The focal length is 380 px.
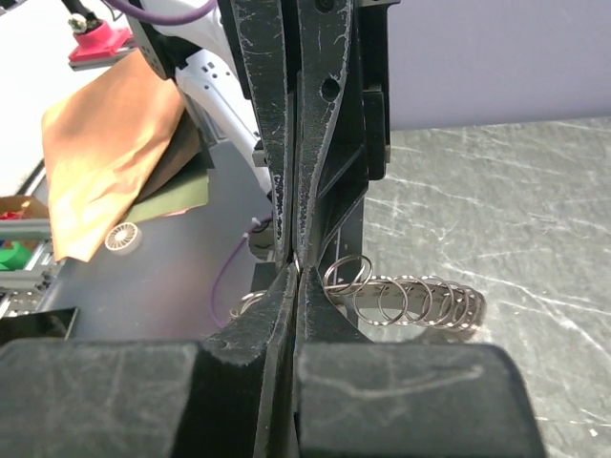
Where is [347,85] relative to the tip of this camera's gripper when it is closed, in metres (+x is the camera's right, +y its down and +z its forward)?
(0.021, -0.081, 0.017)

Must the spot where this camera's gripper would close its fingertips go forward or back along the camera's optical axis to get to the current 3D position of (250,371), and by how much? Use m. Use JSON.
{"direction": "back", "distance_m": 0.105}

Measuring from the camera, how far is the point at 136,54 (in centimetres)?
85.9

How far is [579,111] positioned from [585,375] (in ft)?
1.67

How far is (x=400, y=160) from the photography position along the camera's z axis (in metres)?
0.69

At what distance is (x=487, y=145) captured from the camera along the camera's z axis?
671 mm

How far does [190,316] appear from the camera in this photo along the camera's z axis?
56.4 cm

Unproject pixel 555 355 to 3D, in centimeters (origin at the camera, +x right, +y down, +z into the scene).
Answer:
(29.0, 15.4, 44.4)

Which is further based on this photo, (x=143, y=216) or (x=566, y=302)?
(x=143, y=216)

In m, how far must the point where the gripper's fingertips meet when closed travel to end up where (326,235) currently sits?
0.03

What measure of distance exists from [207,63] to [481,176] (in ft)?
1.52

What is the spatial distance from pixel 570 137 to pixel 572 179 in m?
0.10

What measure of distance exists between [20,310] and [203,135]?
1.513 feet

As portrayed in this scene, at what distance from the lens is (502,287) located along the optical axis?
1.663 ft

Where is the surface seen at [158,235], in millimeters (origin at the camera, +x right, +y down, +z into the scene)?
(-279, 15, 679)

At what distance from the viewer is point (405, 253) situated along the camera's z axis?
56.7cm

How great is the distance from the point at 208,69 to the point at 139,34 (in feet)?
0.28

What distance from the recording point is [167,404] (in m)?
0.03

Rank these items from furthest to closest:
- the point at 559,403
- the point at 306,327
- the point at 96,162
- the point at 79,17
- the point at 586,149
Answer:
the point at 79,17, the point at 96,162, the point at 586,149, the point at 559,403, the point at 306,327

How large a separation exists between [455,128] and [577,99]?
218 mm

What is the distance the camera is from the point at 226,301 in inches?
22.39

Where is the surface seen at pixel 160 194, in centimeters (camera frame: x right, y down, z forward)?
(-30.0, -6.5, 74.0)

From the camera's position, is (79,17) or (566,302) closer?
(566,302)

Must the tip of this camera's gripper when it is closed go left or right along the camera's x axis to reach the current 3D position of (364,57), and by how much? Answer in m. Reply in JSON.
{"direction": "right", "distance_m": 0.029}

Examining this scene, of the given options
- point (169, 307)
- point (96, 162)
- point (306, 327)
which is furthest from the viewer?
point (96, 162)

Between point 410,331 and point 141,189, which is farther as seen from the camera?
point 141,189

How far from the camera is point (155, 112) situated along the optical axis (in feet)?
2.65
